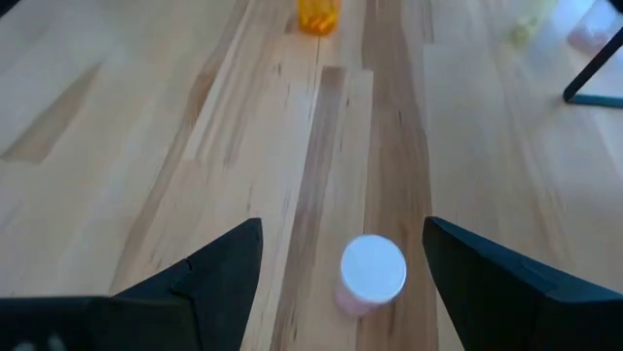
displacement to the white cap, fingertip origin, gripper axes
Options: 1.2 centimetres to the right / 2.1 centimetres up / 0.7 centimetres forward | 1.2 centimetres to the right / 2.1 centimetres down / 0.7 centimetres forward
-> 1.2 centimetres to the right / 2.1 centimetres down / 0.7 centimetres forward
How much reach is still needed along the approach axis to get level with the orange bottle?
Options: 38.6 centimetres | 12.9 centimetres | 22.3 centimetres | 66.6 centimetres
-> 22.3 centimetres
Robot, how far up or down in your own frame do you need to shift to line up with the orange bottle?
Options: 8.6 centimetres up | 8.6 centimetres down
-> 8.6 centimetres up
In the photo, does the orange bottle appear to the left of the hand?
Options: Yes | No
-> Yes
